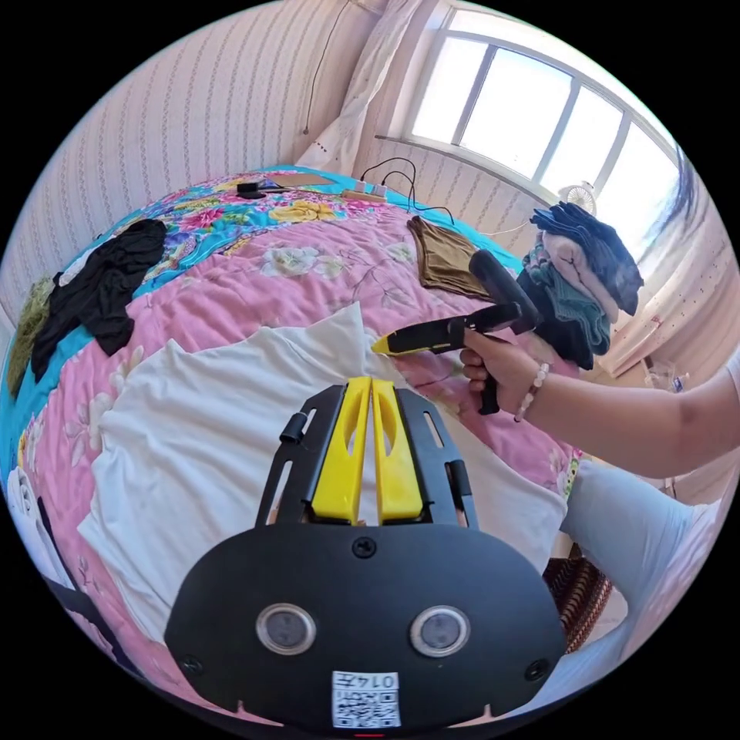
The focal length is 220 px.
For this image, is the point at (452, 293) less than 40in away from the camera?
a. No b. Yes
b

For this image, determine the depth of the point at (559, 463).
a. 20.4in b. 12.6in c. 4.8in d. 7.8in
b

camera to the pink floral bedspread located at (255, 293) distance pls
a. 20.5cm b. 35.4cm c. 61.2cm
b

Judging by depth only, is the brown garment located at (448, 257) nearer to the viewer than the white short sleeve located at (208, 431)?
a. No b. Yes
a

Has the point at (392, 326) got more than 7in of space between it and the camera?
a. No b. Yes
b

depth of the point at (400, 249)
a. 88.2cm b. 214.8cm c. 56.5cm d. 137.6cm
c

